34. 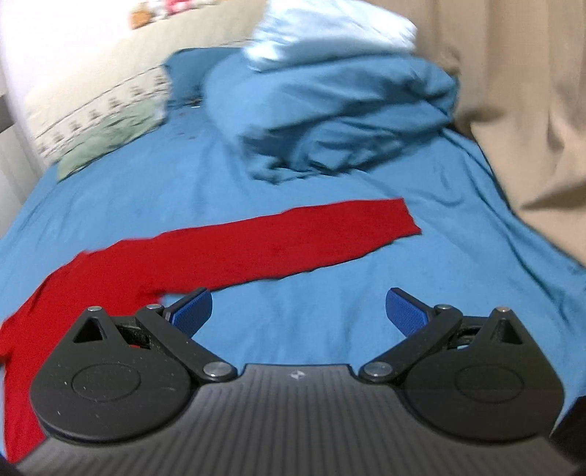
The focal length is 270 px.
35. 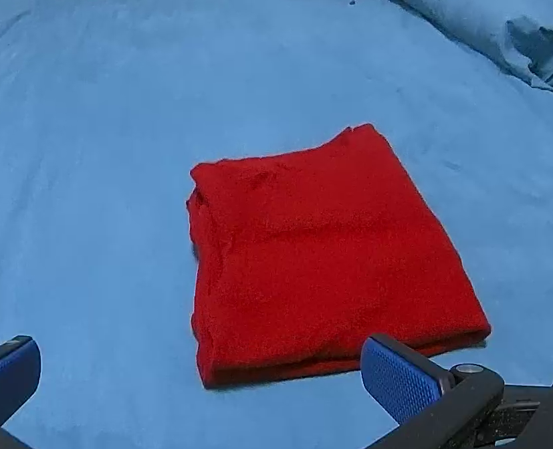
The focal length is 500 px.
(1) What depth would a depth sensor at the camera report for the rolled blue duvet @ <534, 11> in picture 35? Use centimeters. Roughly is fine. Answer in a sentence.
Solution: Measured from the camera, the rolled blue duvet @ <534, 11> in picture 35 is 67 cm away.
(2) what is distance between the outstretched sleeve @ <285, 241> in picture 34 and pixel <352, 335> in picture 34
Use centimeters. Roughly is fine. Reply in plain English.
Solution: Straight-line distance, the outstretched sleeve @ <285, 241> in picture 34 to pixel <352, 335> in picture 34: 18 cm.
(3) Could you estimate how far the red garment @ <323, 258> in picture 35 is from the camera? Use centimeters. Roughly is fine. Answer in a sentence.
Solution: Relative to the camera, the red garment @ <323, 258> in picture 35 sits at a depth of 39 cm.
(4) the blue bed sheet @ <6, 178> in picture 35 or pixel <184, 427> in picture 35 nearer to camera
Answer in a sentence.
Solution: Between the blue bed sheet @ <6, 178> in picture 35 and pixel <184, 427> in picture 35, the one closer to the camera is pixel <184, 427> in picture 35.
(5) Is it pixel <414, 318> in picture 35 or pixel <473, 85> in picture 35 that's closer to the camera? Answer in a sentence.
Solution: Out of pixel <414, 318> in picture 35 and pixel <473, 85> in picture 35, closest to the camera is pixel <414, 318> in picture 35.
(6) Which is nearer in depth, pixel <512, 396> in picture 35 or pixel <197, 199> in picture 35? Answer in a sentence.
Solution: From the camera's viewpoint, the closer of pixel <512, 396> in picture 35 and pixel <197, 199> in picture 35 is pixel <512, 396> in picture 35.
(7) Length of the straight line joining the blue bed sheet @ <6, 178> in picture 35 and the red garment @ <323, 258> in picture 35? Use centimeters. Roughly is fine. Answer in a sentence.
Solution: As the crow flies, the blue bed sheet @ <6, 178> in picture 35 to the red garment @ <323, 258> in picture 35 is 37 cm.
